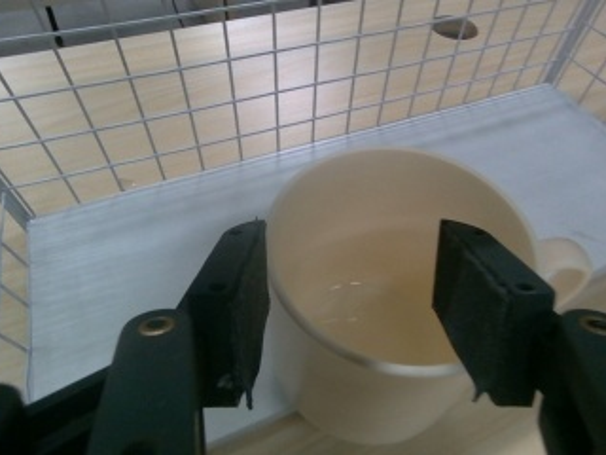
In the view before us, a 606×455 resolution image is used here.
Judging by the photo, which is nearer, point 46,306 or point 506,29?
point 46,306

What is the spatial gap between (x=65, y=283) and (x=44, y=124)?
15.9 cm

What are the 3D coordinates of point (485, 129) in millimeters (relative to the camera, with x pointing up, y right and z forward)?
(72, 135, 300)

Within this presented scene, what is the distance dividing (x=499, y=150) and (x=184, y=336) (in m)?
0.280

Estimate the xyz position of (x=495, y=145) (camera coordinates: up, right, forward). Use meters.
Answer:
(0.059, 0.137, 0.289)

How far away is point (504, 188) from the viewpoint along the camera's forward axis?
264 mm

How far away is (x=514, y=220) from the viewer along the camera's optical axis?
5.32 inches

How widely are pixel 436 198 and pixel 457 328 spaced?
91 millimetres

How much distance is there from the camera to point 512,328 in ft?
0.232

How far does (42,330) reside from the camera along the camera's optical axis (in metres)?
0.199

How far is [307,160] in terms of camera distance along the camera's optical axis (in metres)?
0.274

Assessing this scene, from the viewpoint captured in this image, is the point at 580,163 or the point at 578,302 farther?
the point at 580,163

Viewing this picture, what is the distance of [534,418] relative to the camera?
0.630 feet

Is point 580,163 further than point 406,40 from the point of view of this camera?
No

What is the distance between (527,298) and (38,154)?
1.057ft

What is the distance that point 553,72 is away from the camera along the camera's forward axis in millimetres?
333

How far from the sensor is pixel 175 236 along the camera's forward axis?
234 millimetres
